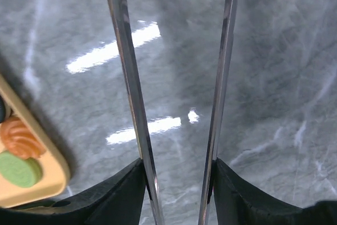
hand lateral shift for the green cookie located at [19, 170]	6.4 in to the left
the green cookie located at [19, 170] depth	8.7 in
